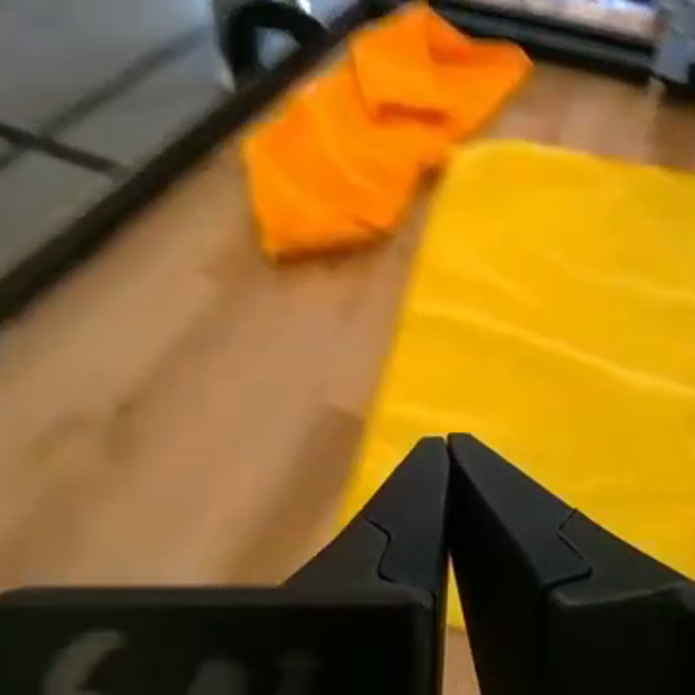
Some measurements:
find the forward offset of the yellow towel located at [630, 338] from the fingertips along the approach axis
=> approximately 26.7 cm
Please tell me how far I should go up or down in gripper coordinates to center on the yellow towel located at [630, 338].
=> down 6.6 cm
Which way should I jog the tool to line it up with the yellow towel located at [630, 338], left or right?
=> right
